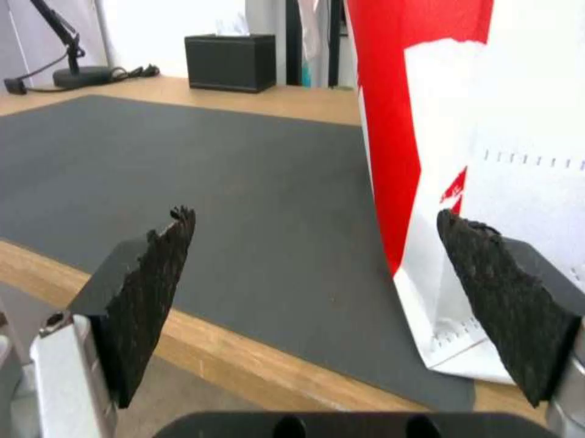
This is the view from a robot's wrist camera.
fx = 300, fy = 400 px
Query: which of point (390, 280) and point (300, 187) does the camera see from farther away
Result: point (300, 187)
Query: which of point (220, 308) and point (136, 330) does the camera see from farther away
Result: point (220, 308)
Query: which of point (411, 398) and point (145, 395) does the camera see from farther away
Result: point (145, 395)
Query: Give the depth of point (308, 181) relative to the camera. Give it in m.
Result: about 0.370 meters
Query: dist point (300, 187) to point (136, 330) in m?
Result: about 0.281 meters
Query: What's the 3D distance point (308, 181) to point (390, 280) in m?
Result: about 0.161 meters
